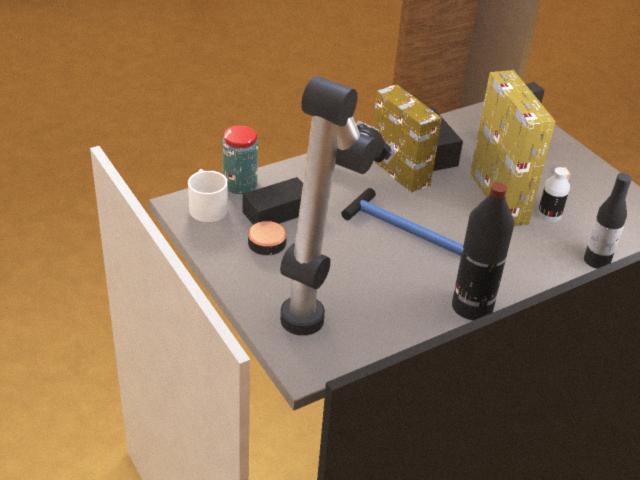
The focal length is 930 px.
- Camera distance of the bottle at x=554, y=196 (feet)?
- 7.0 feet.
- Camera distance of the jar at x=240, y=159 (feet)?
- 7.0 feet.
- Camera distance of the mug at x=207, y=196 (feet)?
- 6.8 feet.
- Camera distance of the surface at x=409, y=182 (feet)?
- 7.3 feet.
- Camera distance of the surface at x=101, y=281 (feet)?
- 10.6 feet.
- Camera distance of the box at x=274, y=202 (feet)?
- 6.9 feet.
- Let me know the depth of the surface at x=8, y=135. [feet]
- 12.7 feet.
